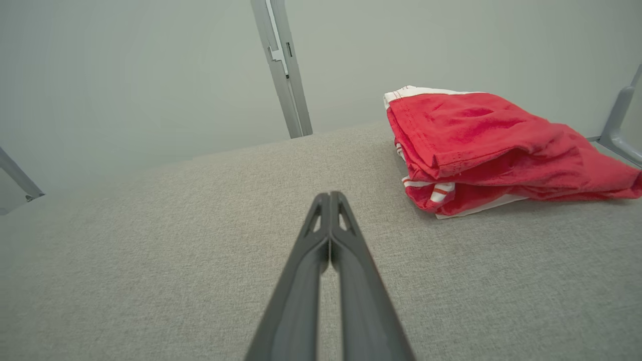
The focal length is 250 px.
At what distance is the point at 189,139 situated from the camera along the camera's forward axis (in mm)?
785

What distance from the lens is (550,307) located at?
16.4 centimetres

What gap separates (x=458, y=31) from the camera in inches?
24.41

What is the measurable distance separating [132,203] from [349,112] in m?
0.588

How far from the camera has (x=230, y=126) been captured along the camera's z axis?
76.4cm

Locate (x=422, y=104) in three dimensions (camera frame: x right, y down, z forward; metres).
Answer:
(0.117, -0.085, 0.278)

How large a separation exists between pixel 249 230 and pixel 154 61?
654 mm

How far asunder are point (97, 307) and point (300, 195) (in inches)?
9.12

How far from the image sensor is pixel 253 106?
730 millimetres

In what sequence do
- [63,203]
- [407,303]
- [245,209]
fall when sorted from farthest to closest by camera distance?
[63,203] → [245,209] → [407,303]

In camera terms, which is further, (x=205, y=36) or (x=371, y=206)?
(x=205, y=36)

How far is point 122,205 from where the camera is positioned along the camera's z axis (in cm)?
37.8

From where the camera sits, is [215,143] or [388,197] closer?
[388,197]

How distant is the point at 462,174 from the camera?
0.670ft

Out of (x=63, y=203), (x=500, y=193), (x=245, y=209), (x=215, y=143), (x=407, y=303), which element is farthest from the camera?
(x=215, y=143)

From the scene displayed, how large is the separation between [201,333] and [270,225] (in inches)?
4.48

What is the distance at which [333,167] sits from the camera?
0.344 metres

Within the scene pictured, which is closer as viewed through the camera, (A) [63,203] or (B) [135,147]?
(A) [63,203]

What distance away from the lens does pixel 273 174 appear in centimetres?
35.8

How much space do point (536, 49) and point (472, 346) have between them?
814 millimetres

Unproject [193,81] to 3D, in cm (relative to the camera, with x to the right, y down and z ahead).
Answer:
(-35.4, -27.7, 68.9)

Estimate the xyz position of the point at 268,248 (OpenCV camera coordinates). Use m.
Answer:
(-0.051, 0.069, 0.246)

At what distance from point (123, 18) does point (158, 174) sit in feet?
1.526
